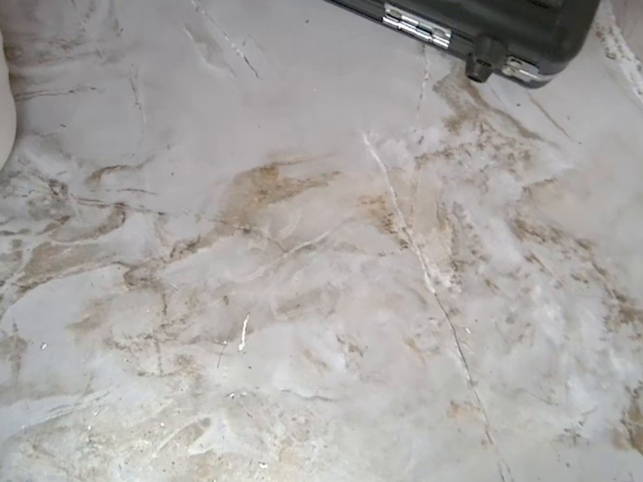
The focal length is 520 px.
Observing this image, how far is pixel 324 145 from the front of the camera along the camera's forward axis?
0.277 metres

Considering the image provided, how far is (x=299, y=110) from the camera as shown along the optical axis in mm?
279

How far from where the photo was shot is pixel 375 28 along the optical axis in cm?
26.9

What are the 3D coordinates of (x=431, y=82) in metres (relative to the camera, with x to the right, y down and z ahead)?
(0.059, -0.078, 0.264)

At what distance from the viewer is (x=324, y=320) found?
282mm

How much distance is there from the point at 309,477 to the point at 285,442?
22mm

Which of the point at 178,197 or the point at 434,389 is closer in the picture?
the point at 434,389

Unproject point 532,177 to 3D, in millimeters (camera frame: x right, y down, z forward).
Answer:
(111, -31, 256)

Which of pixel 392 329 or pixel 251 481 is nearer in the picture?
pixel 392 329

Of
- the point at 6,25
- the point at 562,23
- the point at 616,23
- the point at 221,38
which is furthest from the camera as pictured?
the point at 6,25

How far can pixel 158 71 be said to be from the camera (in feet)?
0.965

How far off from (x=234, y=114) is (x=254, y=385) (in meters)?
0.136

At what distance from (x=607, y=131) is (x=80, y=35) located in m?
0.285

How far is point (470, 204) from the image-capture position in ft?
0.864

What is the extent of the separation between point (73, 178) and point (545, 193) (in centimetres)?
25.4

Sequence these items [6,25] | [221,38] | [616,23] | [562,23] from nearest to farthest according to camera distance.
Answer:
[562,23]
[616,23]
[221,38]
[6,25]

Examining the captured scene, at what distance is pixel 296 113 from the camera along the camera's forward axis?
0.918ft

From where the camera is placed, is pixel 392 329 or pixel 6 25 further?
pixel 6 25

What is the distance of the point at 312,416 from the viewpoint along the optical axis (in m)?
0.287

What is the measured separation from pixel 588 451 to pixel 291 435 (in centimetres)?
15.8

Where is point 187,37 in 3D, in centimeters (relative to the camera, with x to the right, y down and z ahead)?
(-6.9, -10.2, 29.0)

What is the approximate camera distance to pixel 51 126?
1.011 feet

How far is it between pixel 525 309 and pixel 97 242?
9.15 inches
